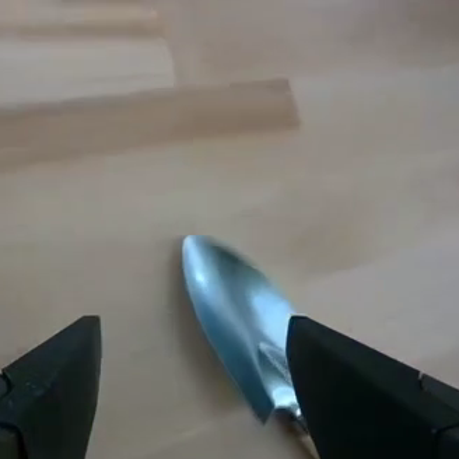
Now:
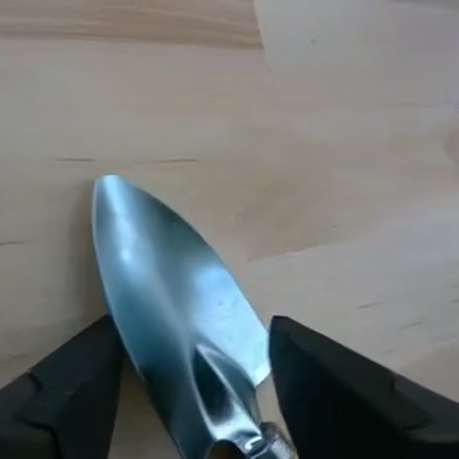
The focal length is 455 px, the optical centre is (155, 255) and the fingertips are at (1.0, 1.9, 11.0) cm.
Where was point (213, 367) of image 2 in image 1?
[270, 357]
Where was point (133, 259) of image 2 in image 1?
[213, 287]
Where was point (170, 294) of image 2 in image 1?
[238, 312]
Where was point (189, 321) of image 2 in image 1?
[252, 328]
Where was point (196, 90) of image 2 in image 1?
[256, 163]
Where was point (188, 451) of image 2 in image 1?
[258, 412]
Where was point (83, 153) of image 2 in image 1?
[177, 218]
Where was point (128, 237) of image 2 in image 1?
[209, 273]
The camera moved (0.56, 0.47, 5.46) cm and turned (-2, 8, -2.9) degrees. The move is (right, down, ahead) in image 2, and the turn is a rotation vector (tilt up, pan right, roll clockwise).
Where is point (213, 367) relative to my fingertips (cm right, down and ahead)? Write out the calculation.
Match in image 1: (270, 357)
Lens distortion: small
Corrected for the turn = (270, 357) rotated by (2, -8, 2.9) degrees = (199, 342)
Disparity in y = 342 − 367 = -25 px
Pixels from centre = 342 − 255 = 87 px
Depth = (focal length × move down − pixels from centre × move ahead) / disparity = (455 × 0.47 − 87 × 5.46) / (-25) = (213.85 − 475.02) / (-25) = -261.17 / (-25) = 10.4 cm
Right of the camera = (x − centre x) × depth / focal length = (213 − 155) × 10.4 / 455 = 1.3 cm
Down from the camera = (y − centre y) × depth / focal length = (367 − 255) × 10.4 / 455 = 2.6 cm
Offset = (right, down, depth) − fingertips = (1.3, 2.6, 10.4) − (1.0, 1.9, 11.0) = (0.3, 0.7, -0.6) cm
Between the fingers? yes
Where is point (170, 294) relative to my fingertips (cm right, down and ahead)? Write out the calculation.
Match in image 1: (238, 312)
Lens distortion: small
Corrected for the turn = (238, 312) rotated by (2, -8, 2.9) degrees = (171, 298)
Disparity in y = 298 − 294 = 4 px, too small to triangulate
Estimated depth ≈ 9.6 cm
Right of the camera = (x − centre x) × depth / focal length = (170 − 155) × 9.6 / 455 = 0.3 cm
Down from the camera = (y − centre y) × depth / focal length = (294 − 255) × 9.6 / 455 = 0.8 cm
Offset = (right, down, depth) − fingertips = (0.3, 0.8, 9.6) − (1.0, 1.9, 11.0) = (-0.7, -1.1, -1.4) cm
Between the fingers? maybe
